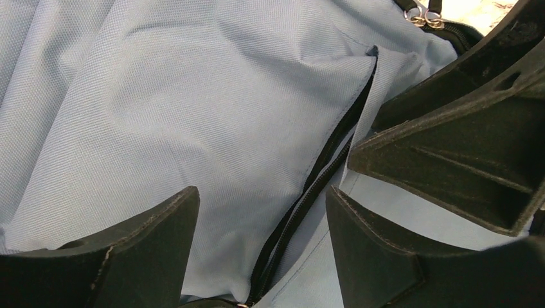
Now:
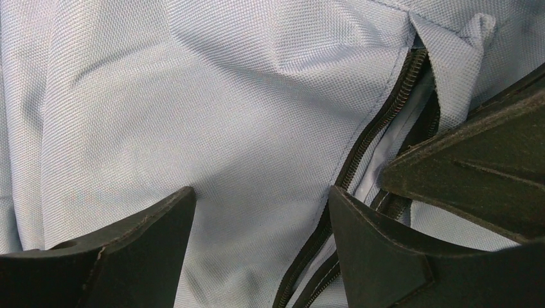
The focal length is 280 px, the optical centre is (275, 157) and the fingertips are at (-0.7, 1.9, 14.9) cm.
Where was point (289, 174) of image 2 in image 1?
[283, 149]
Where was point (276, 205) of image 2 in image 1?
[268, 173]
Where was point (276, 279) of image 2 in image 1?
[258, 241]
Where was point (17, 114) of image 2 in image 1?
[35, 56]
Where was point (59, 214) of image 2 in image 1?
[66, 157]
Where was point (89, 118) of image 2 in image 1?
[130, 66]
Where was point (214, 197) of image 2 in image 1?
[221, 160]
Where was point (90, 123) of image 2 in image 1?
[130, 71]
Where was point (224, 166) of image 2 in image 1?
[233, 135]
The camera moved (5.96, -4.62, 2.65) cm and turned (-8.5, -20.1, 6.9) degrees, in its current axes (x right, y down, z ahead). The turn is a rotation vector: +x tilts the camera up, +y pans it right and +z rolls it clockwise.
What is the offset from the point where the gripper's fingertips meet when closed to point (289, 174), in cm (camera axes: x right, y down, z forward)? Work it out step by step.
Same point in image 1: (283, 149)
Lens distortion: small
Without the rotation = (283, 149) rotated by (8.5, 20.1, -6.9) degrees = (384, 97)
Disparity in x = 384 - 289 = 95 px
Pixels from centre = 384 - 275 = 109 px
Depth = (focal length × move right - pixels from centre × move ahead) / disparity = (280 × 5.96 - 109 × 2.65) / 95 = (1668.8 - 288.85) / 95 = 1379.95 / 95 = 14.5 cm
Right of the camera = (x - centre x) × depth / focal length = (289 - 275) × 14.5 / 280 = 0.7 cm
Down from the camera = (y - centre y) × depth / focal length = (174 - 157) × 14.5 / 280 = 0.9 cm
Offset = (right, down, depth) - fingertips = (0.7, 0.9, 14.5) - (-0.7, 1.9, 14.9) = (1.4, -1.0, -0.4) cm
Would the fingertips close on that exact spot? yes
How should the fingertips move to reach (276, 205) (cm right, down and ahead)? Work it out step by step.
Same point in image 1: (268, 173)
Lens distortion: small
Without the rotation = (268, 173) rotated by (8.5, 20.1, -6.9) degrees = (369, 125)
Disparity in x = 369 - 276 = 93 px
Pixels from centre = 369 - 275 = 94 px
Depth = (focal length × move right - pixels from centre × move ahead) / disparity = (280 × 5.96 - 94 × 2.65) / 93 = (1668.8 - 249.1) / 93 = 1419.7 / 93 = 15.3 cm
Right of the camera = (x - centre x) × depth / focal length = (276 - 275) × 15.3 / 280 = 0.1 cm
Down from the camera = (y - centre y) × depth / focal length = (205 - 157) × 15.3 / 280 = 2.6 cm
Offset = (right, down, depth) - fingertips = (0.1, 2.6, 15.3) - (-0.7, 1.9, 14.9) = (0.8, 0.7, 0.4) cm
Would the fingertips close on that exact spot? yes
